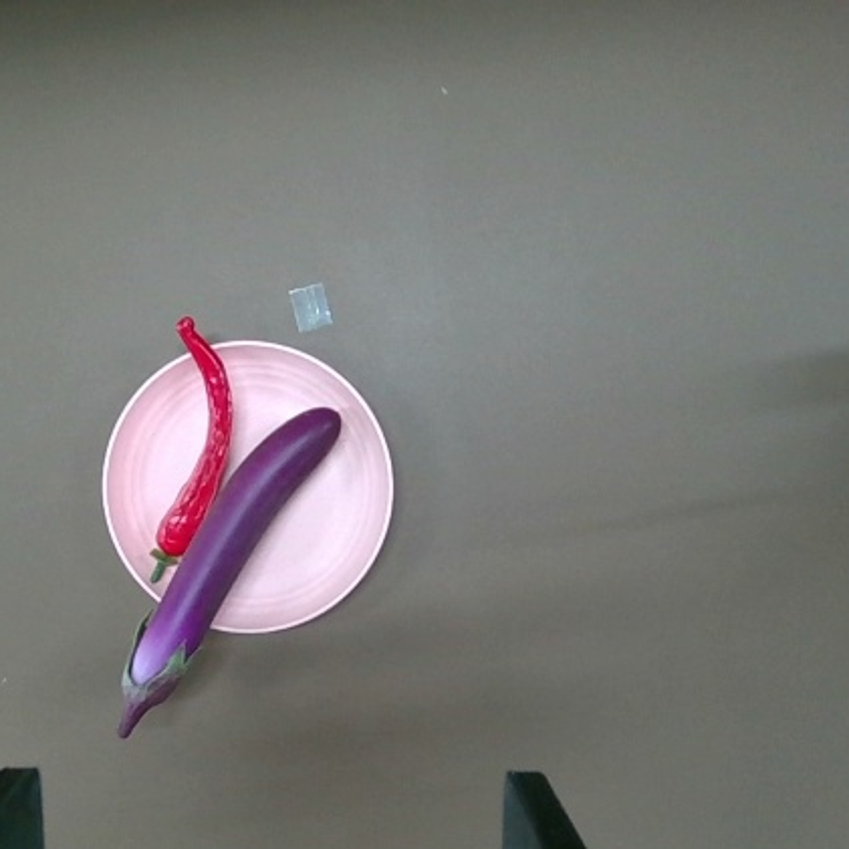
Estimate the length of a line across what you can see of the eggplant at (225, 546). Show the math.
Physical size ≈ 22.5 cm
Edge pixels: (125, 700), (315, 408)
Apparent size = √((315 - 125)² + (700 - 408)²) = 348 px
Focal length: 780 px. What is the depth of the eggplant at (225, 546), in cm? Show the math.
Depth = focal length · physical size / apparent size = 780 · 22.5 / 348 = 50.4 cm
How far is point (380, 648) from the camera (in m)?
0.552
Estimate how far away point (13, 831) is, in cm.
13.7
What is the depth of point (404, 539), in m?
0.547
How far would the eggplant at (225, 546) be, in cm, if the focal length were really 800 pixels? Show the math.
Depth = focal length · physical size / apparent size = 800 · 22.5 / 348 = 51.7 cm
